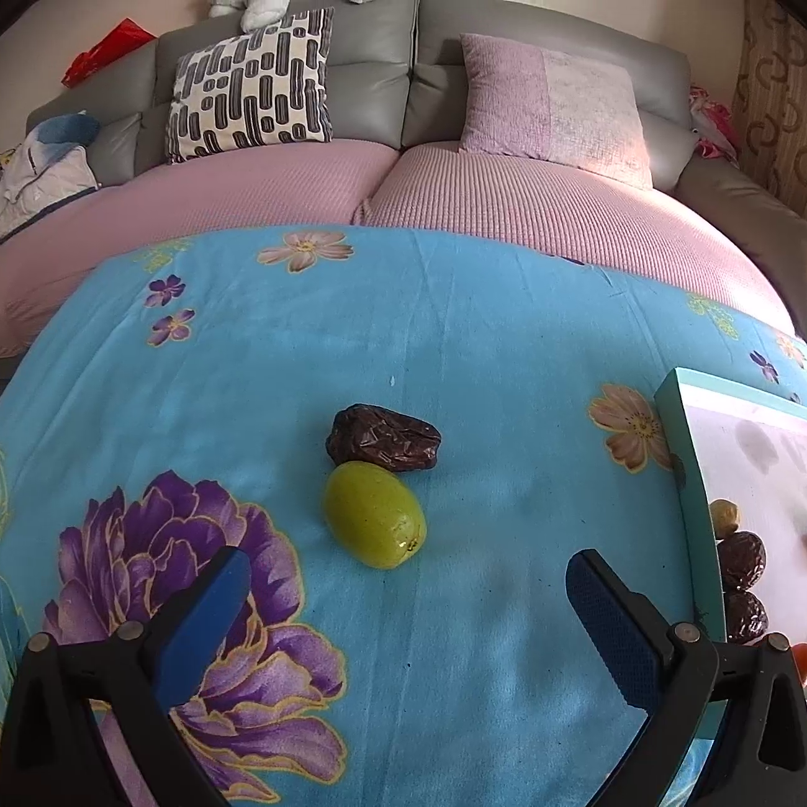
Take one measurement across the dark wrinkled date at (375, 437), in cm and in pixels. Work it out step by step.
Physical span: about 5.3 cm
Opposite edges: (331, 432), (439, 446)
Span in the image = sqrt((439 - 331)^2 + (446 - 432)^2) = 109 px
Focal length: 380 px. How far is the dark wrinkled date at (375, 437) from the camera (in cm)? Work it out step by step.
Depth = focal length * physical span / span in the image = 380 * 5.3 / 109 = 18.5 cm
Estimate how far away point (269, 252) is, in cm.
30.6
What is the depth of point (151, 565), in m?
0.152
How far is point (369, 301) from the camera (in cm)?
26.8
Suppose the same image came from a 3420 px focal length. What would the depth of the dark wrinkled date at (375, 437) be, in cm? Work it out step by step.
Depth = focal length * physical span / span in the image = 3420 * 5.3 / 109 = 166.3 cm
